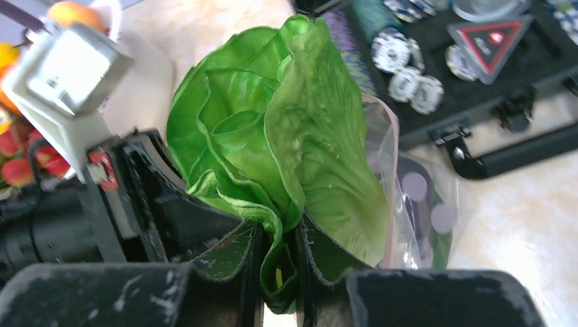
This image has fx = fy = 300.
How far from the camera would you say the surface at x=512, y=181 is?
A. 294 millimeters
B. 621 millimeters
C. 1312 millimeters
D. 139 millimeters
A.
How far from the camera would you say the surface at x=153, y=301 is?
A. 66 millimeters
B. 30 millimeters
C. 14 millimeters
B.
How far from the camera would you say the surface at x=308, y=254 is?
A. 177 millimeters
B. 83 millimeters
B.
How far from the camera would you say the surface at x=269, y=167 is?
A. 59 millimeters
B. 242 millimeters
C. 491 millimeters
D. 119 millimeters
D.
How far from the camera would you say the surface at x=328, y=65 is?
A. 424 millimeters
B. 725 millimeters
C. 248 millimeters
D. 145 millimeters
D.
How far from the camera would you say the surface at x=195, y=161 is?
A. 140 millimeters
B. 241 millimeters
A.
